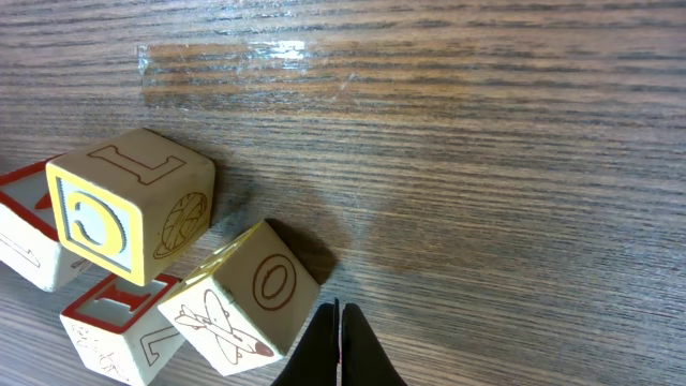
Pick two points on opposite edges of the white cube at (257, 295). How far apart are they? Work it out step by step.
Physical size ≈ 3.9 cm
Opposite edges: (198, 350), (297, 259)
Apparent size = √((297 - 198)² + (350 - 259)²) = 134 px
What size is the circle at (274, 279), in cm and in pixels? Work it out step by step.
Physical size ≈ 1.6 cm
Opposite edges: (274, 254), (274, 310)
Apparent size = 310 - 254 = 56 px
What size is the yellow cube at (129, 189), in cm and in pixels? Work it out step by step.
Physical size ≈ 4.0 cm
Opposite edges: (94, 261), (157, 135)
Apparent size = √((157 - 94)² + (261 - 135)²) = 141 px
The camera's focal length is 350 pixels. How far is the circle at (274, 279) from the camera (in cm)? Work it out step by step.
Depth = focal length · physical size / apparent size = 350 · 1.6 / 56 = 10.0 cm
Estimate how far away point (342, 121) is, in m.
0.089
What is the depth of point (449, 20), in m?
0.072
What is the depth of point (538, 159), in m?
0.079
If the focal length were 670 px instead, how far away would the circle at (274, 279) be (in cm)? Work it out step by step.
Depth = focal length · physical size / apparent size = 670 · 1.6 / 56 = 19.1 cm
